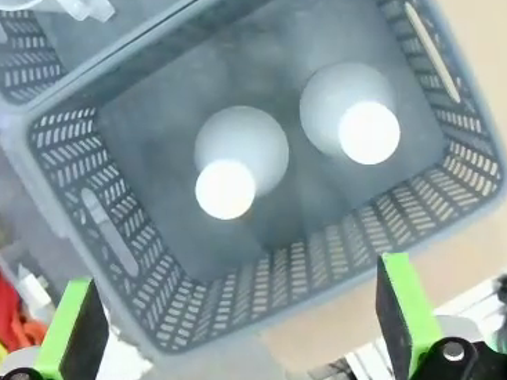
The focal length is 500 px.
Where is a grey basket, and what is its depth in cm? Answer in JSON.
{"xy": [102, 152], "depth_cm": 46.9}
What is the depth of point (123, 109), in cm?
47.4
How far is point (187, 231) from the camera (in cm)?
47.9
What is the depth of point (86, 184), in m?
0.412
